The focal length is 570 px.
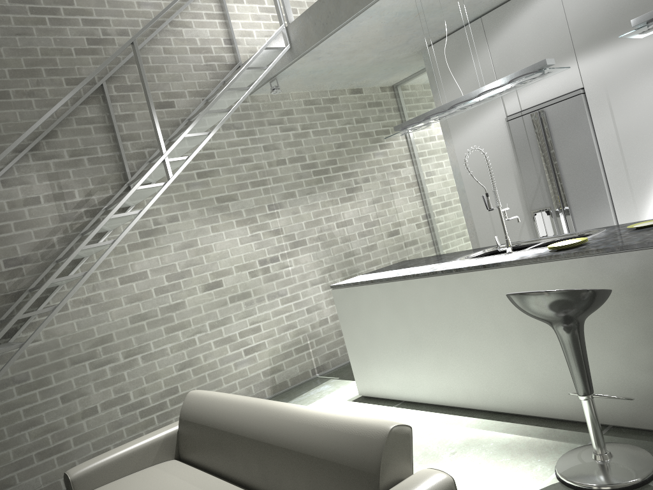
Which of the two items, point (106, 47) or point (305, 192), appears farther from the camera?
point (305, 192)

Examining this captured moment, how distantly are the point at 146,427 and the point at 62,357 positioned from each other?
0.92m

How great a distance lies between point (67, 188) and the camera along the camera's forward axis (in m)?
4.68

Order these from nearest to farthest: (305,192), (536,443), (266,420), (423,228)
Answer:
(266,420) < (536,443) < (305,192) < (423,228)

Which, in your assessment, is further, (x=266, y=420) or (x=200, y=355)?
(x=200, y=355)

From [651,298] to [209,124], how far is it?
366cm

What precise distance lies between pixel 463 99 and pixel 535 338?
180cm

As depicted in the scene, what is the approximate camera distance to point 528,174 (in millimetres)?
5164

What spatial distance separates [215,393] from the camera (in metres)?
3.09

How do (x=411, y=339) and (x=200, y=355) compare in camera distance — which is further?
(x=200, y=355)

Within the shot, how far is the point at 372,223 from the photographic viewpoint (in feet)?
21.7

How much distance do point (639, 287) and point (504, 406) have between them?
122 cm

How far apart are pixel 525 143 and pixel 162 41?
3.51m

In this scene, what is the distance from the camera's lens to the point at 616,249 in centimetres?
282

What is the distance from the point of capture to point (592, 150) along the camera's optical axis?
467 centimetres

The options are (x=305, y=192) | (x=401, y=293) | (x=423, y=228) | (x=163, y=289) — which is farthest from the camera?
(x=423, y=228)

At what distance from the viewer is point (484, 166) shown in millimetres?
5554

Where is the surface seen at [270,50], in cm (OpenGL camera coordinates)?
(-50, 173, -502)

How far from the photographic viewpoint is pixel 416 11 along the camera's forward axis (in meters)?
4.71

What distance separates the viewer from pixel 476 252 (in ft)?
13.9

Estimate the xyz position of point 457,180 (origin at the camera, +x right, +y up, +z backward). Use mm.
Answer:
(1356, 663, -5851)

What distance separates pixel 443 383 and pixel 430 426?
0.35 meters

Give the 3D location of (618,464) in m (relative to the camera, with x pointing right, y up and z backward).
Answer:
(1.33, -1.00, -2.57)
